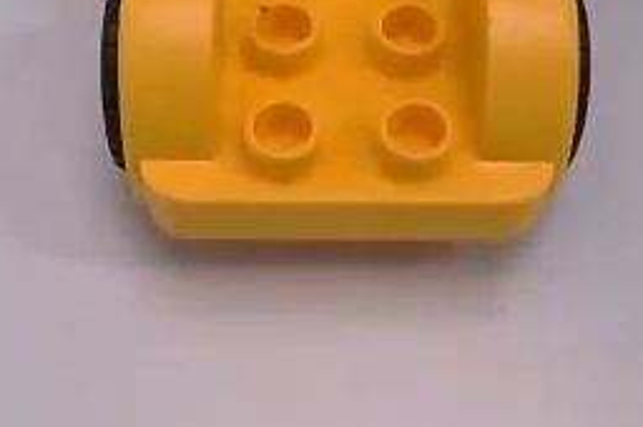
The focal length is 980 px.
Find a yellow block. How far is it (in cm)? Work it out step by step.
Position in the image: (332, 79)
Endpoints: (118, 65), (581, 69)
Span in the image = sqrt((581 - 118)**2 + (69 - 65)**2) = 463 px
Real span ~ 5.5 cm
Depth = focal length * real span / span in the image = 980 * 5.5 / 463 = 11.6 cm
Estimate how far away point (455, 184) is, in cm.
12.0
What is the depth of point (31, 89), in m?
0.149
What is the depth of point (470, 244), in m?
0.138
